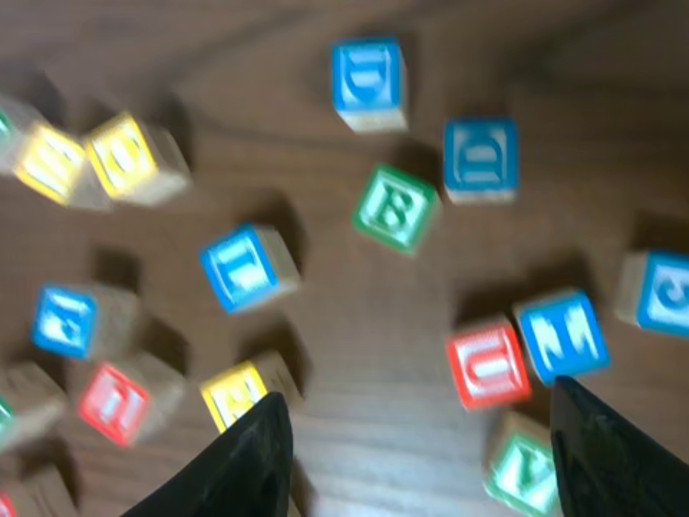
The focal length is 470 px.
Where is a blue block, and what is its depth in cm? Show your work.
Pixel: (557, 320)
Edges: (527, 348), (597, 326)
Size in pixels = √((597 - 527)² + (348 - 326)²) = 73 px
True size ≈ 3.0 cm
Distance from the camera = focal length × true size / size in pixels = 470 × 3.0 / 73 = 19.3 cm
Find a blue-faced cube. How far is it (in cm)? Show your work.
Pixel: (369, 66)
Edges: (333, 87), (405, 83)
Size in pixels = √((405 - 333)² + (87 - 83)²) = 72 px
True size ≈ 3.2 cm
Distance from the camera = focal length × true size / size in pixels = 470 × 3.2 / 72 = 20.9 cm
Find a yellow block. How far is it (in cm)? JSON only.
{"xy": [234, 389], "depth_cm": 21.4}
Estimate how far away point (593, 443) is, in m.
0.073
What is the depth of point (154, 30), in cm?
25.5
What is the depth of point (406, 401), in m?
0.234
